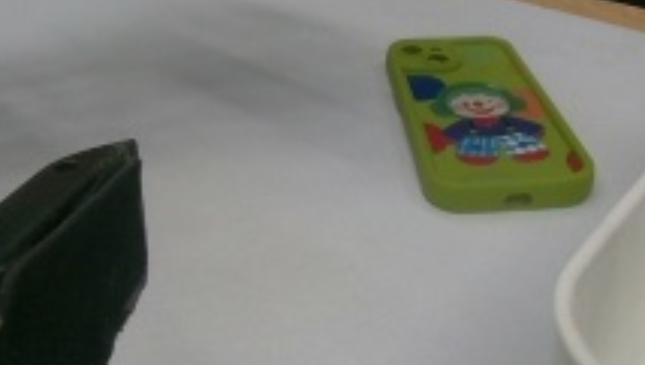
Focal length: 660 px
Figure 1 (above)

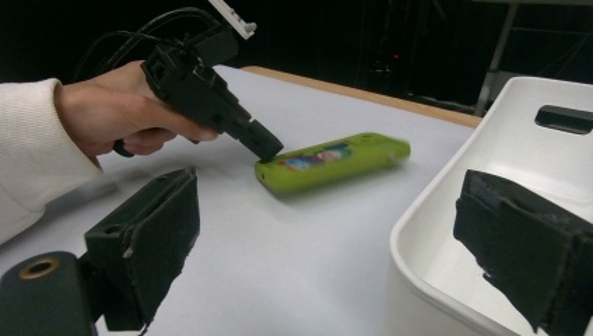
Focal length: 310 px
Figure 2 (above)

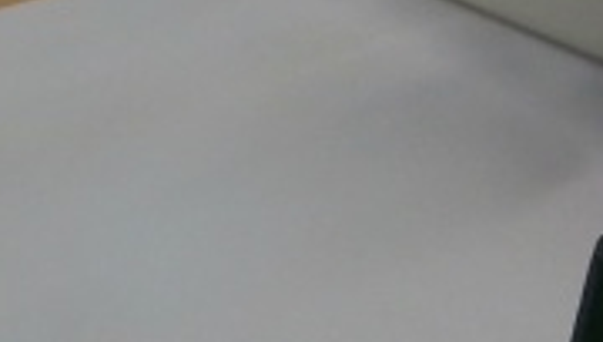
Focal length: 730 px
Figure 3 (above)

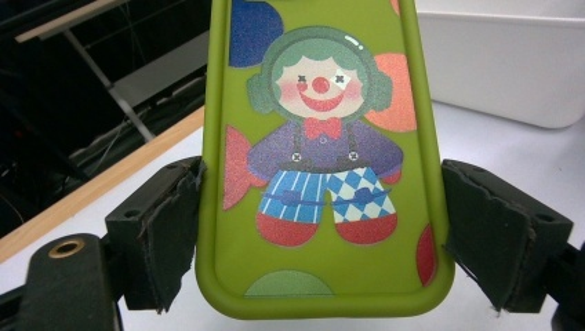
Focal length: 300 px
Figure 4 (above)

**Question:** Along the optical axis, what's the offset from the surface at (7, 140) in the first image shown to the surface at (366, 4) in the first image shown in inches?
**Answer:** It's 5.4 inches farther away.

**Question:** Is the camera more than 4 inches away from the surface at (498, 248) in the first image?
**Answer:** yes

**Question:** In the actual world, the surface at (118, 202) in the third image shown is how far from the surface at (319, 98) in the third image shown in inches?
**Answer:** They're about 4.9 inches apart.

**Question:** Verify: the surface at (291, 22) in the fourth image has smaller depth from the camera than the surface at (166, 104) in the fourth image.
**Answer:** yes

